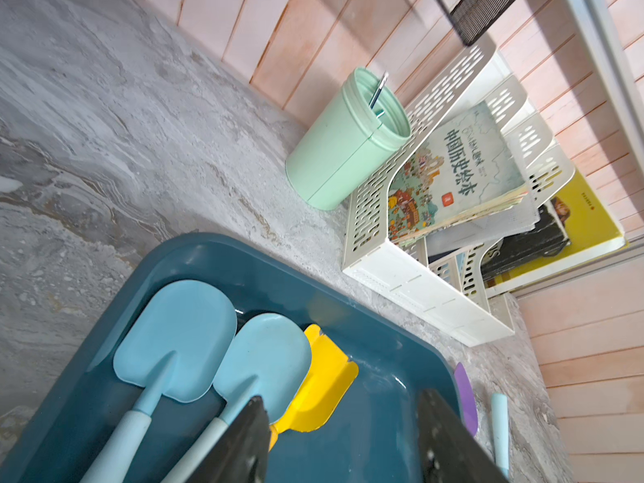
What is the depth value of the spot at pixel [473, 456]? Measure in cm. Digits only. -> 6
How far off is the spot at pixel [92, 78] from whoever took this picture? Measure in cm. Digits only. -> 30
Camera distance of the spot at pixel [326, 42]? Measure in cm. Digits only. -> 43
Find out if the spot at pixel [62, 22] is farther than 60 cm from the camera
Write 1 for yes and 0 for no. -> 0
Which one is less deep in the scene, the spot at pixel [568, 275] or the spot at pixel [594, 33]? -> spot at pixel [594, 33]
